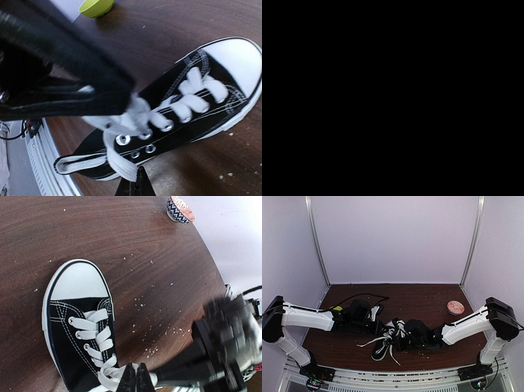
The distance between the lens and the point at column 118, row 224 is 260 millimeters.
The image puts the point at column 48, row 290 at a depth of 137 millimeters.
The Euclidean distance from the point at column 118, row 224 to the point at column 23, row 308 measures 235 millimeters.
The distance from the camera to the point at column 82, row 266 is 154 millimeters.
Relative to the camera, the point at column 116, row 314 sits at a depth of 212 millimeters.
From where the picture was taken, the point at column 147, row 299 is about 255 millimeters away.
